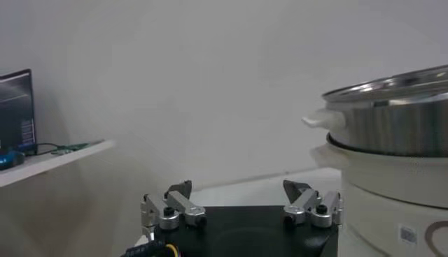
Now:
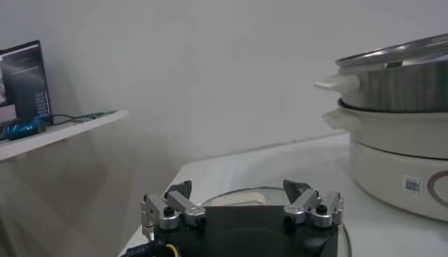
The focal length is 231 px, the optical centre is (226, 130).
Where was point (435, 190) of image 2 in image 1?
[434, 243]
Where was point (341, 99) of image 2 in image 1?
[329, 134]
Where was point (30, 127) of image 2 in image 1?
[4, 160]
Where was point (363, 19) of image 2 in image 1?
[352, 51]
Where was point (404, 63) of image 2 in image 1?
[390, 103]
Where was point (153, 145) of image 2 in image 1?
[141, 175]
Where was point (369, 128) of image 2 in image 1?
[359, 168]
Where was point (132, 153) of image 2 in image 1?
[119, 183]
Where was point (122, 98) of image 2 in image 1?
[111, 127]
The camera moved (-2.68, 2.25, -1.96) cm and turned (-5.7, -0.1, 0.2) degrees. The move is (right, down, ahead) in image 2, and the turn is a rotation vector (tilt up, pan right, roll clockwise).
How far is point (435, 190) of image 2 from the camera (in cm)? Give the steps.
In image 1: (434, 243)
Lens distortion: small
Without the rotation = (434, 243) rotated by (5.7, 0.1, -0.2) degrees = (426, 215)
Disparity in y = 215 − 190 = 25 px
Pixels from centre = 215 − 130 = 85 px
Depth = (focal length × move down − pixels from centre × move ahead) ÷ disparity = (231 × 2.25 − 85 × (-1.96)) ÷ 25 = (519.75 − (-166.6)) ÷ 25 = 686.35 ÷ 25 = 27.5 cm
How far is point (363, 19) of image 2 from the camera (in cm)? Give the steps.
In image 1: (352, 51)
Lens distortion: small
Without the rotation = (352, 51) rotated by (5.7, 0.1, -0.2) degrees = (357, 24)
Disparity in x = 357 − 363 = -6 px, too small to triangulate
Depth by eye ≈ 59.0 cm
